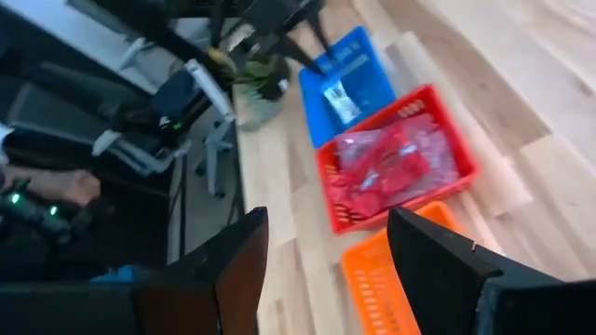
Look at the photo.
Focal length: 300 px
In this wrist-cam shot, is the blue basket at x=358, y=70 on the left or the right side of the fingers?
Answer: To grasp the blue basket at x=358, y=70, the jaws have to slide right.
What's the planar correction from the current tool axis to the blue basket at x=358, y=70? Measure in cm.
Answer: In the gripper's frame, pointing the fingers straight at the blue basket at x=358, y=70 calls for a shift of 7 centimetres right and 4 centimetres up.
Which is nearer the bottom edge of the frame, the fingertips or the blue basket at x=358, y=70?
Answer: The fingertips are nearer the bottom of the frame than the blue basket at x=358, y=70.
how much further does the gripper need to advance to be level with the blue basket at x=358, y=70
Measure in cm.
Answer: The fingertips would come level with the blue basket at x=358, y=70 after a forward move of 38 centimetres.
